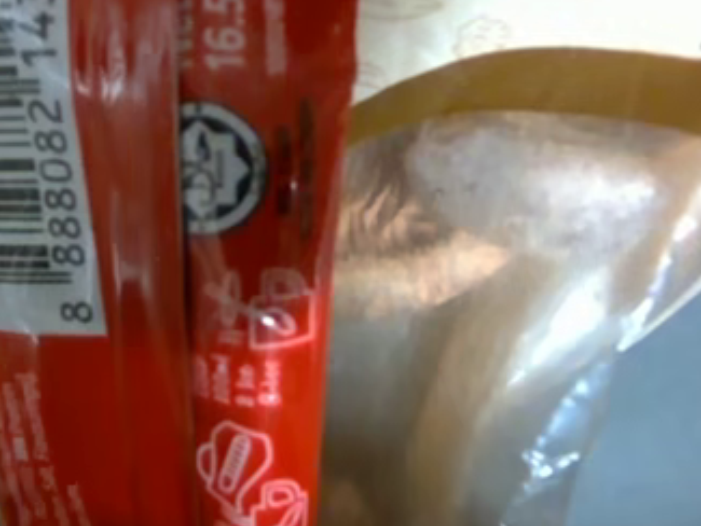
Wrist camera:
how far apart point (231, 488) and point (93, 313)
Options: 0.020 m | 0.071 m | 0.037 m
0.020 m
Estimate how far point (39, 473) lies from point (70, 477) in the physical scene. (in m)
0.003 m
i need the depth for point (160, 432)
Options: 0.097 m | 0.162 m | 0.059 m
0.059 m
